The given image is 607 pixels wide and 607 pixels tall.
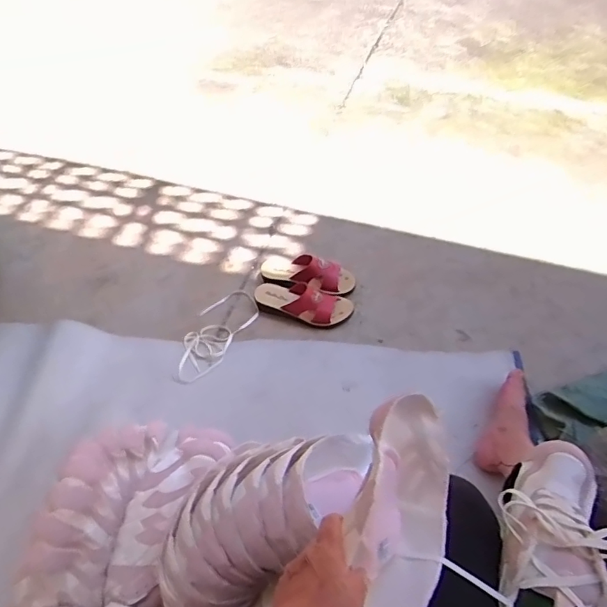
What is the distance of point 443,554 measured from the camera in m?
0.489

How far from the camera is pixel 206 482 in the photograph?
709 millimetres

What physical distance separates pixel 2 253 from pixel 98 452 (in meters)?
0.838

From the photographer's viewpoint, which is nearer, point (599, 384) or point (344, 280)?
point (599, 384)

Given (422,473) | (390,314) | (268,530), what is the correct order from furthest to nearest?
(390,314) → (268,530) → (422,473)

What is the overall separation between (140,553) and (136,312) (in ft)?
1.989

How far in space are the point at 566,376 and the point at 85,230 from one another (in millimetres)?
1285

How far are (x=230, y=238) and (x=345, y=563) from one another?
1.069m

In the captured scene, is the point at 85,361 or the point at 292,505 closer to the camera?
the point at 292,505

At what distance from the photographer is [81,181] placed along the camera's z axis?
1.522 meters

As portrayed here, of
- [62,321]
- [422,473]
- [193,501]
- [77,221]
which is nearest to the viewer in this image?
[422,473]

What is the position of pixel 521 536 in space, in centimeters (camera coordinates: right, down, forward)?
(22.1, 23.7, 50.2)

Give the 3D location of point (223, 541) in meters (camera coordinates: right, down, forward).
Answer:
(-0.102, 0.305, 0.633)

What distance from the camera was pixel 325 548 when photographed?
41.6 centimetres

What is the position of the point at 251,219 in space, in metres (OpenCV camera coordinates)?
(-0.149, -0.240, 1.413)

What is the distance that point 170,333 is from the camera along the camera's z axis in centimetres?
115.8

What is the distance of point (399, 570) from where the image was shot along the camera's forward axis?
0.482 metres

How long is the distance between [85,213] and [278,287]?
65.1 cm

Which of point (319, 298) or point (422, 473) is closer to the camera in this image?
point (422, 473)

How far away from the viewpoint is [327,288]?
1211 millimetres

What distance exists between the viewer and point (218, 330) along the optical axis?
3.776 feet

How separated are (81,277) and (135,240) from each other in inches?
6.86

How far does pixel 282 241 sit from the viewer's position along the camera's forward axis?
136.6cm
